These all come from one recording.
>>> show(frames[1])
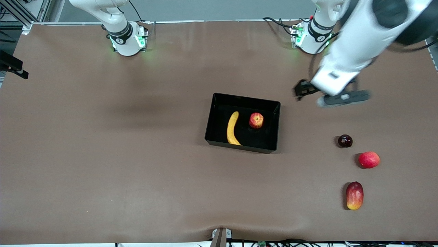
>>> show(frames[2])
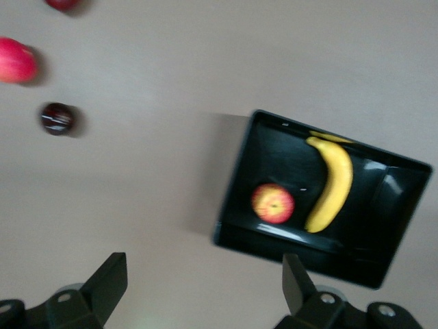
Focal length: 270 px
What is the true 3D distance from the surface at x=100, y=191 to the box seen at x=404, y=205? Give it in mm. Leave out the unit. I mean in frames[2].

579

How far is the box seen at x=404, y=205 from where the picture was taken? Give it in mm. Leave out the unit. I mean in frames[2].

470

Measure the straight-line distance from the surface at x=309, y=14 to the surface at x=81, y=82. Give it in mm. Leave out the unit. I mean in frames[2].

448

